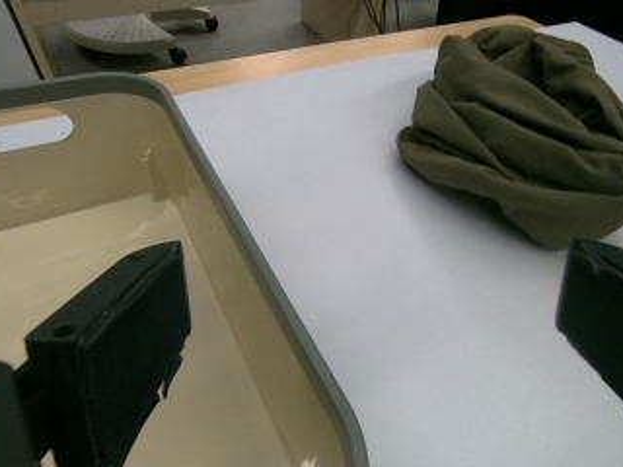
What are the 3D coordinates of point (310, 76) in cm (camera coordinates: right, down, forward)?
(-0.1, -16.6, 44.9)

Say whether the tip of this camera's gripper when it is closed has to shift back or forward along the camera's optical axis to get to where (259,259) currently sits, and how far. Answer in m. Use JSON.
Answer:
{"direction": "forward", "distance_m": 0.045}

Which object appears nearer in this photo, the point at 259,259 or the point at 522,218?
the point at 259,259

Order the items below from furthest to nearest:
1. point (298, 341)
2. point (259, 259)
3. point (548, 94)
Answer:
point (548, 94), point (259, 259), point (298, 341)

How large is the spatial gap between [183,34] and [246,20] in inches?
12.81

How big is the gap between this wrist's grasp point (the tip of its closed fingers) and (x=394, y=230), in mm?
192

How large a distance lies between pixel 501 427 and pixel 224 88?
37.0 centimetres

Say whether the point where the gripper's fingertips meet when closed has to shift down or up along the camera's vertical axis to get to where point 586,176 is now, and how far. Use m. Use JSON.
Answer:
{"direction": "up", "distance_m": 0.042}

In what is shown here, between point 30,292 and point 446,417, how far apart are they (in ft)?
0.790

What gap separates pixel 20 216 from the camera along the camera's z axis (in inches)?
10.83

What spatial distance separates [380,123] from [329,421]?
1.039 ft

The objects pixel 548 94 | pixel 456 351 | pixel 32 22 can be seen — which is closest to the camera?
pixel 456 351

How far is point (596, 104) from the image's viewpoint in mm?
261

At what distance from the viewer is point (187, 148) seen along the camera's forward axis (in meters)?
0.215

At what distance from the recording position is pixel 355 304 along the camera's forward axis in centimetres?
25.6

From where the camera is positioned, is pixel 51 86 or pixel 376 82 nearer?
pixel 51 86

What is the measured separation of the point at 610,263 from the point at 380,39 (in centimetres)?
57.2

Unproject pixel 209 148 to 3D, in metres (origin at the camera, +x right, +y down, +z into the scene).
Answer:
(-0.085, -0.070, 0.354)

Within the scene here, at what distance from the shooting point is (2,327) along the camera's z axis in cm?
23.3

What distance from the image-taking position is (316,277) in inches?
10.55

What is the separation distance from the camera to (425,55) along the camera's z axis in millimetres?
502

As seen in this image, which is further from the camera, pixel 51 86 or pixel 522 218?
pixel 522 218

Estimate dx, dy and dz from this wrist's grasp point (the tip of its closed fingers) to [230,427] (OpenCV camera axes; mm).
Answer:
(-52, 85, 90)

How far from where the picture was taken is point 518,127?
0.262 metres

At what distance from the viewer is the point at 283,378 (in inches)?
6.65

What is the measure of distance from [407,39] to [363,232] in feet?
1.328

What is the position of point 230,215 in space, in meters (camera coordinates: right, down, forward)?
(-0.033, -0.008, 0.175)
